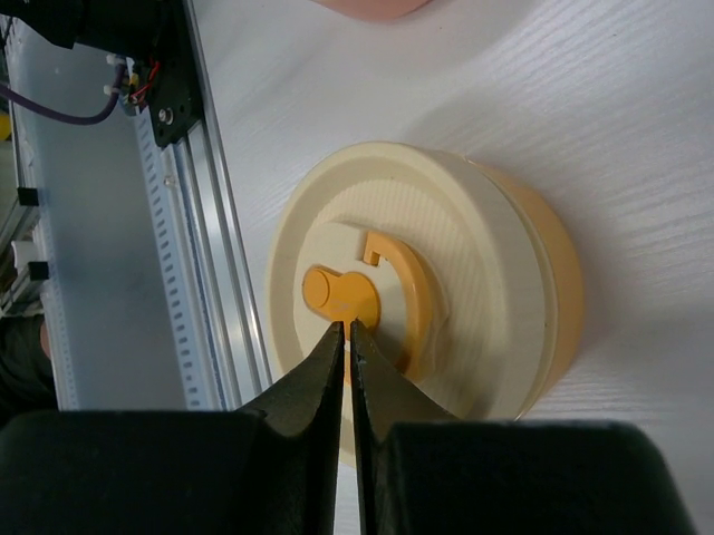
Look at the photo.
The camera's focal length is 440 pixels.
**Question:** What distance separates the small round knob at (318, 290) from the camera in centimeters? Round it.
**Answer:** 17

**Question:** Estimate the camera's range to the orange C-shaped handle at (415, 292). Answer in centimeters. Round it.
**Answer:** 14

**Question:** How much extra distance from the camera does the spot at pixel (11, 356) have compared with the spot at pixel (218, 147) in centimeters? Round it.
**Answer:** 56

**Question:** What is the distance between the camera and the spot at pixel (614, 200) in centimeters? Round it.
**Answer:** 16

